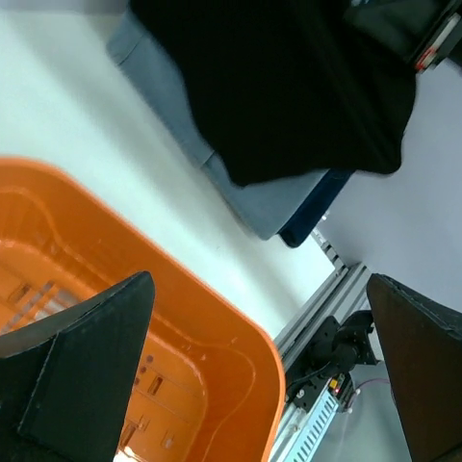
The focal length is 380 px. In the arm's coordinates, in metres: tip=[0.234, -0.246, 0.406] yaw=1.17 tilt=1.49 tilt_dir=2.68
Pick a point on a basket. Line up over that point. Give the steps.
Basket: pixel (42, 247)
Where the gripper would land: (48, 413)
Offset right in the image ≈ -0.067 m
Offset up in the image ≈ 0.171 m
Image right, in the arm's axes = (cos(yaw), sin(yaw)) = (cos(1.17), sin(1.17)) = (0.390, 0.921)
Image up, in the arm's axes = (-sin(yaw), cos(yaw)) = (-0.921, 0.390)
Move = offset right × image right + offset up × image up = -0.067 × (0.390, 0.921) + 0.171 × (-0.921, 0.390) = (-0.184, 0.005) m
Goal = tip + move = (0.234, -0.246) + (-0.184, 0.005) = (0.050, -0.241) m
Length of the move = √((-0.184)² + 0.005²) = 0.184 m
Lined up before the move (within 0.02 m)? 0.184 ≥ 0.02, so no
